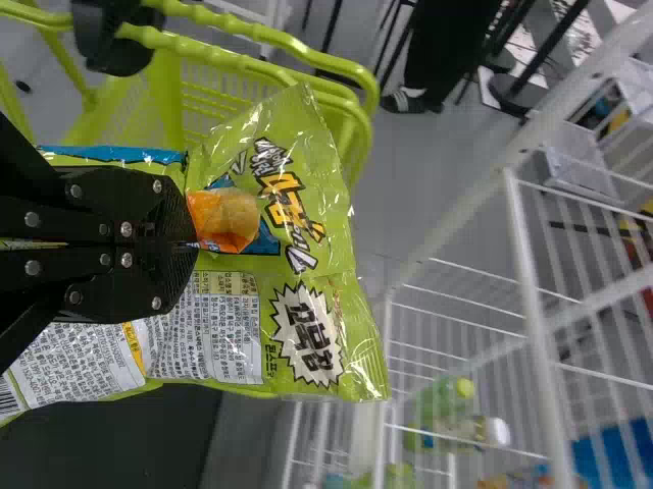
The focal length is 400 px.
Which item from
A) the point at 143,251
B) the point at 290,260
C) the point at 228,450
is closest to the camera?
the point at 143,251

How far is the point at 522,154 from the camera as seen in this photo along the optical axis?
0.34 meters

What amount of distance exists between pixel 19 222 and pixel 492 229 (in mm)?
1835

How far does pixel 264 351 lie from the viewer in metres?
0.20

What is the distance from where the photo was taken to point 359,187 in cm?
162.3

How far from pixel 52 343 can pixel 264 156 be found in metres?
0.14

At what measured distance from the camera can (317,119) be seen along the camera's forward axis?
20.6 cm

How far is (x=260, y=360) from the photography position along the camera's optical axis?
0.20m

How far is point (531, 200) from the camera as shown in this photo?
6.390 ft

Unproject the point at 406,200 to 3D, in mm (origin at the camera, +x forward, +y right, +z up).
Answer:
(1672, 313, 175)

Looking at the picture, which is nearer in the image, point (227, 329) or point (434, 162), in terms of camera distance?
point (227, 329)

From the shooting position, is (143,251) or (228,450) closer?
(143,251)

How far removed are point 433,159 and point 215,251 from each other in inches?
70.31

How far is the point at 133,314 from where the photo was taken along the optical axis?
13.4cm

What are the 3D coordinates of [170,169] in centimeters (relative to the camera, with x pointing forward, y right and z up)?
(21.1, -8.4, 3.8)

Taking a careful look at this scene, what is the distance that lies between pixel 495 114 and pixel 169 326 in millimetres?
2399

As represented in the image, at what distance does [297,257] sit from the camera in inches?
7.14

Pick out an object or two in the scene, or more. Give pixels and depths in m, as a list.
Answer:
- green snack bag [315,203]: 0.194 m
